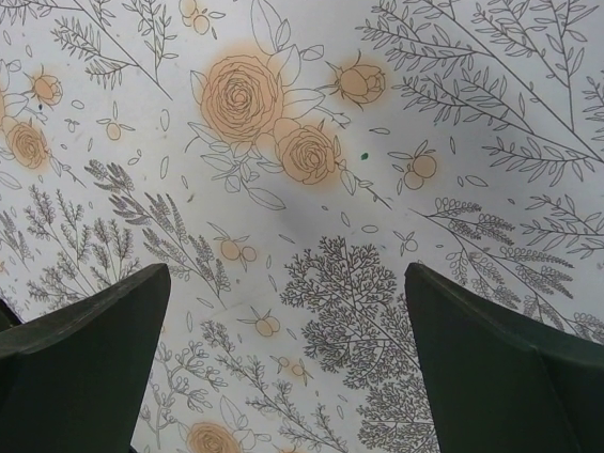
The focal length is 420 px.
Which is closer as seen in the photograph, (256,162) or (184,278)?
(256,162)

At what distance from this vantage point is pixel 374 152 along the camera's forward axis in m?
0.185

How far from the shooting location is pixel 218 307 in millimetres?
237

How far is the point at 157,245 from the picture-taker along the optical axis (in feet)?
0.774

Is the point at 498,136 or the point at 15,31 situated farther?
the point at 15,31

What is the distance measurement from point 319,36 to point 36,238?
0.708 feet

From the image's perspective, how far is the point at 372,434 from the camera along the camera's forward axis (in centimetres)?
23.4

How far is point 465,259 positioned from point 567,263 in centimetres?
4.0

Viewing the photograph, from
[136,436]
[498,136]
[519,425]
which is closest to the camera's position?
[519,425]

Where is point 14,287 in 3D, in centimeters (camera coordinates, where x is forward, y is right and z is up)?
(28.4, -20.0, -4.3)

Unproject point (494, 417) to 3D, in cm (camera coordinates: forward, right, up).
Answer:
(8.6, 3.9, -3.9)

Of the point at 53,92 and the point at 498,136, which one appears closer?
the point at 498,136

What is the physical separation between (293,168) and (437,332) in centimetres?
10.7

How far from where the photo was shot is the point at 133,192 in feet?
0.753

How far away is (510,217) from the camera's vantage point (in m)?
0.178

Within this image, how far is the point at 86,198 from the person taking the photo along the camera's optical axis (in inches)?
9.46

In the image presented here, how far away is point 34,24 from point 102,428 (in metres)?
0.216

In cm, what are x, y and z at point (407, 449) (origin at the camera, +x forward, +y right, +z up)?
(23.0, 5.7, -12.1)

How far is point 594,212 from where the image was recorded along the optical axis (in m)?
0.168

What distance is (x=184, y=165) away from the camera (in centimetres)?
21.5

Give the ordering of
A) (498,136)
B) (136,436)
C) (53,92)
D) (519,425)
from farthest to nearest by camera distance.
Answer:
1. (136,436)
2. (53,92)
3. (498,136)
4. (519,425)

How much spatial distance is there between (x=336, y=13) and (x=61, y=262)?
22.1 centimetres
